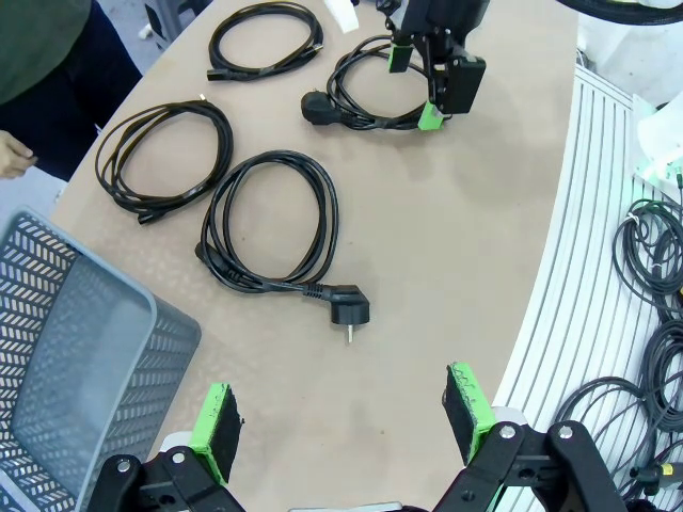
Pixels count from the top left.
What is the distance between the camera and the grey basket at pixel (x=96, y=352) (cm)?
Maybe 37.3 centimeters.
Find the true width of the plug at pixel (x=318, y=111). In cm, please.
Looks like 3.5 centimeters.
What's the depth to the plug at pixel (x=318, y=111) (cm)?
Roughly 41.7 centimeters from the viewpoint.
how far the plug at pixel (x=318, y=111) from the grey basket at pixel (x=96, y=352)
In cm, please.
Just about 37.7 centimeters.
